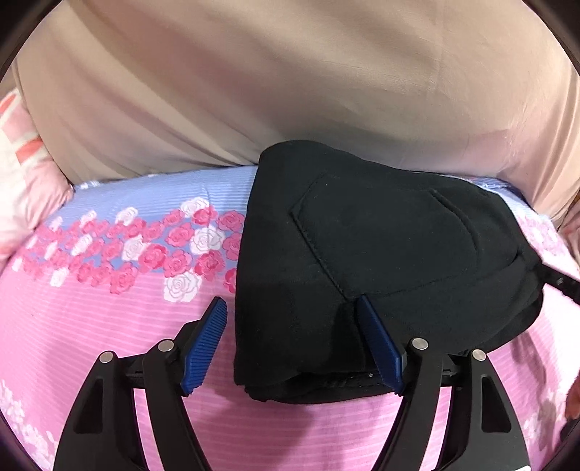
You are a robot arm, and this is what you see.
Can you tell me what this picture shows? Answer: A bundle of folded black fabric rests on a pink and blue floral sheet in front of a beige cloth-covered surface, with dark gripper fingers reaching in from the lower edge and the right side.
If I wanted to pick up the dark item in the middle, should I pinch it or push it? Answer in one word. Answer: Pinch
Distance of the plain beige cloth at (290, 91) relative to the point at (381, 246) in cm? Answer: ~17.2 cm
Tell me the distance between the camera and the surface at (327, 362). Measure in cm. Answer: ~9.1 cm
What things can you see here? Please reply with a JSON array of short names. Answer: ["folded black fabric", "pink and blue floral sheet", "beige cloth", "pink and white patterned fabric", "dark gripper fingers"]
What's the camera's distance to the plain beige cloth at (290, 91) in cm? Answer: ~18.5 cm
